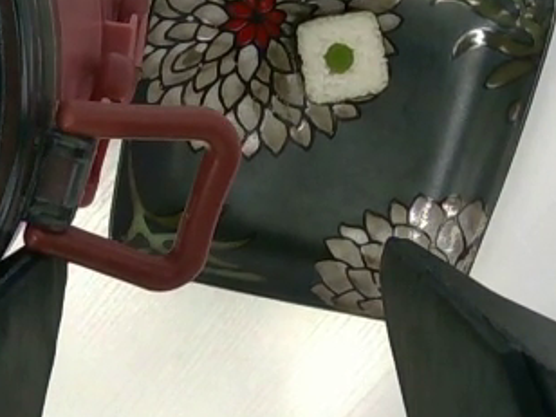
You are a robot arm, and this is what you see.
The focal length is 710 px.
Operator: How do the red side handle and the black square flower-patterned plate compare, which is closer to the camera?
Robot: the red side handle
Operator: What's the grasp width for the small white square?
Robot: approx. 3.9 cm
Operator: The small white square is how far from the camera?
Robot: approx. 33.6 cm
